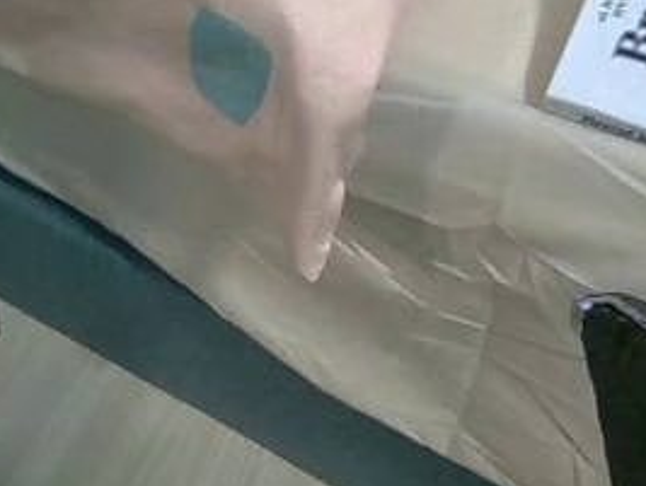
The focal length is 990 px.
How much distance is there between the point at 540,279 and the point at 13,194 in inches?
12.54

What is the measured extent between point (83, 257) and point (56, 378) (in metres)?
0.175

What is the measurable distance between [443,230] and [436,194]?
0.67 inches

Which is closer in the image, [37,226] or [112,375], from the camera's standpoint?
[37,226]

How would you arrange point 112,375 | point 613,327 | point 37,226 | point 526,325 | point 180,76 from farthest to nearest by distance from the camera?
point 112,375
point 37,226
point 526,325
point 180,76
point 613,327

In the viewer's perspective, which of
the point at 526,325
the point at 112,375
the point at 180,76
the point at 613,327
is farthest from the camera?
the point at 112,375

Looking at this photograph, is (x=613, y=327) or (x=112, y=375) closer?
(x=613, y=327)

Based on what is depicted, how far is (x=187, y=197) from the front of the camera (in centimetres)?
45.1

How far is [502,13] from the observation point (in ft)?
1.191

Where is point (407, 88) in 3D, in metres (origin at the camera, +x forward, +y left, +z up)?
(0.355, -0.030, 0.055)

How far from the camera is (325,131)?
32.3 centimetres

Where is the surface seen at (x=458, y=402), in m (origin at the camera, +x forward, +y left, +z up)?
(0.456, -0.060, -0.072)

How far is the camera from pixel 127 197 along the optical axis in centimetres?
48.0

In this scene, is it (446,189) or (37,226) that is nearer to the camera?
(446,189)

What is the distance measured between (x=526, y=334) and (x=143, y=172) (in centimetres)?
18.4

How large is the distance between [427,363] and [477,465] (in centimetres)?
7.3

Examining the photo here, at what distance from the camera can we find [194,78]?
343mm

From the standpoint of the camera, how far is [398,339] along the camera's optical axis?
445mm

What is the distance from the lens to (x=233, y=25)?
0.316 meters

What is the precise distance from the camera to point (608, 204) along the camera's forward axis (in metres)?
0.346

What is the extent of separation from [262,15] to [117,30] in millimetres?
64

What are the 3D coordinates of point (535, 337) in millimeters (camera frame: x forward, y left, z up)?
(400, -83, -37)

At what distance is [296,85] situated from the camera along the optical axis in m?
0.317
